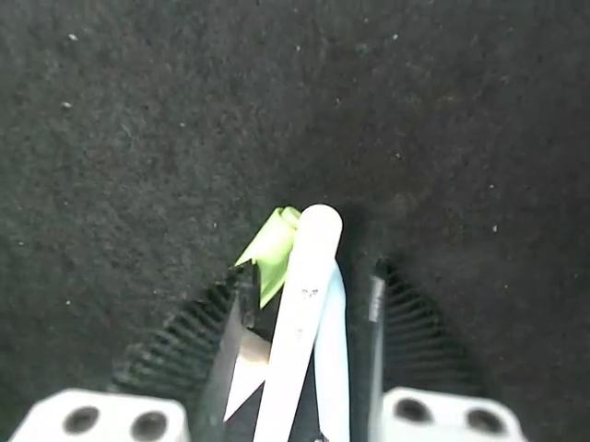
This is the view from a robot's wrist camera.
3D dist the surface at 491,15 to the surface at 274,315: 4.0 inches.
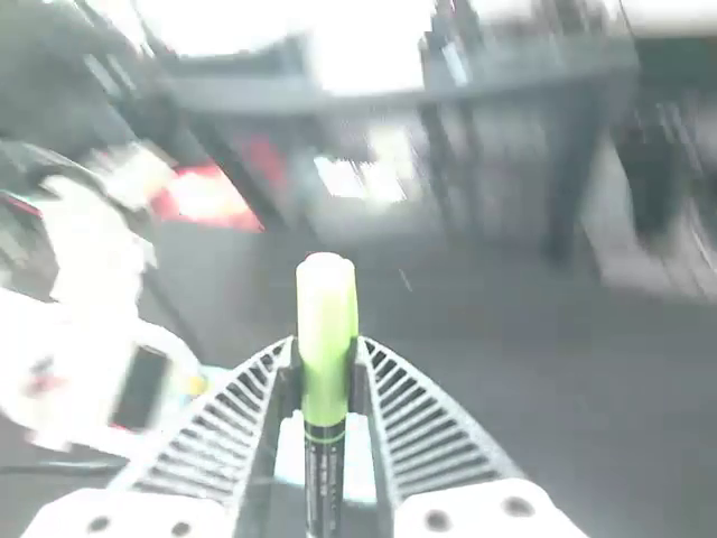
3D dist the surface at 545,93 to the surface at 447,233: 7.4 inches.
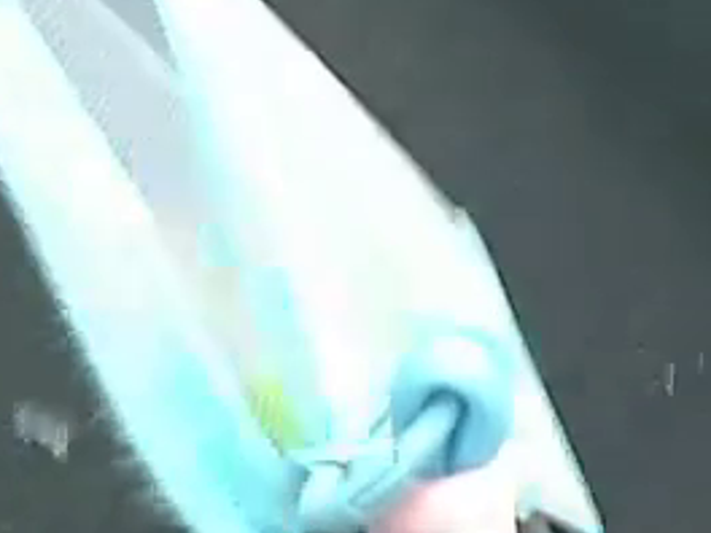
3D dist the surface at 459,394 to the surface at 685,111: 12.3 inches.
